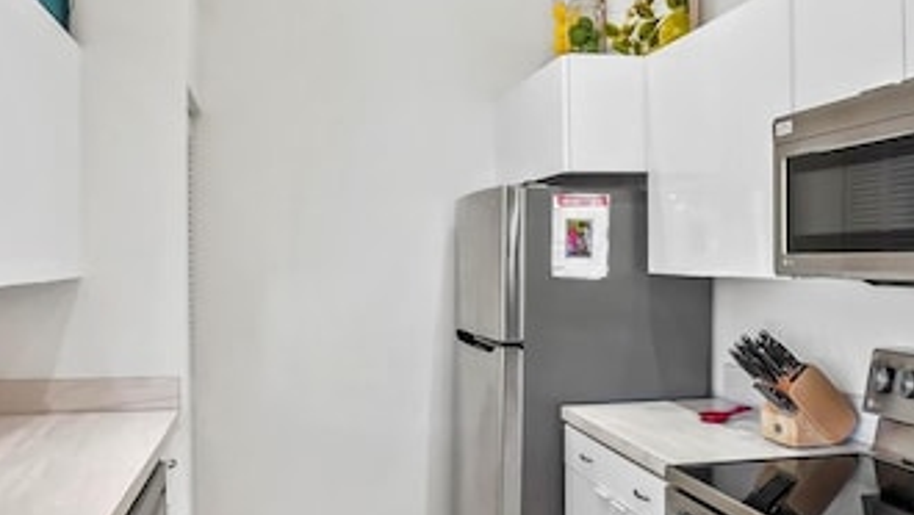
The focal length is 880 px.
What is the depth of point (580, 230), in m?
2.822
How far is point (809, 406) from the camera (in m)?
2.203
